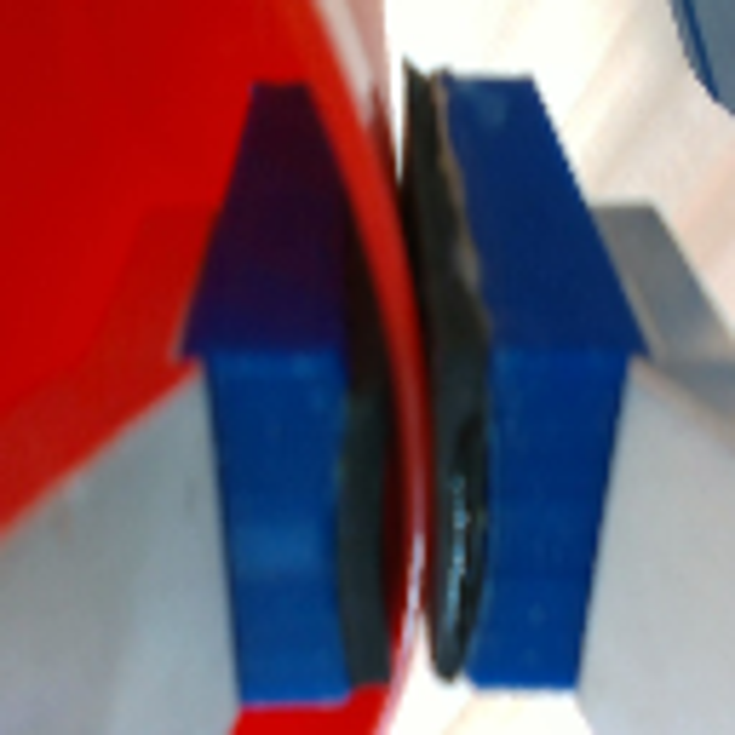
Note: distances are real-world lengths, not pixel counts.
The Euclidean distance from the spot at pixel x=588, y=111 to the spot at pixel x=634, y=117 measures two centimetres.
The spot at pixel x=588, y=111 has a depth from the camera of thirty centimetres.
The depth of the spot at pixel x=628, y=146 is thirty-one centimetres.
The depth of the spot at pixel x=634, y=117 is thirty centimetres.
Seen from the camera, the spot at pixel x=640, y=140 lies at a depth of thirty-one centimetres.
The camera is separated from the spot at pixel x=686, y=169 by thirty-two centimetres.
